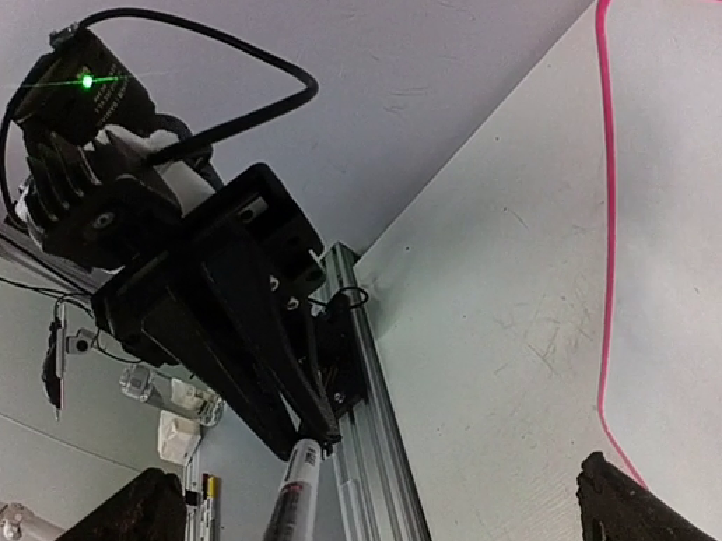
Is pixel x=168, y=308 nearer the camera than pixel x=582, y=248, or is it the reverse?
pixel x=168, y=308

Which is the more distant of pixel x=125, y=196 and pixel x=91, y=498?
pixel x=91, y=498

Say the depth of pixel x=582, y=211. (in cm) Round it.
45 cm

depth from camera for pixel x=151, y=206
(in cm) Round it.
14 cm

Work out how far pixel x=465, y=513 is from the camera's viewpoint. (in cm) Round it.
40 cm

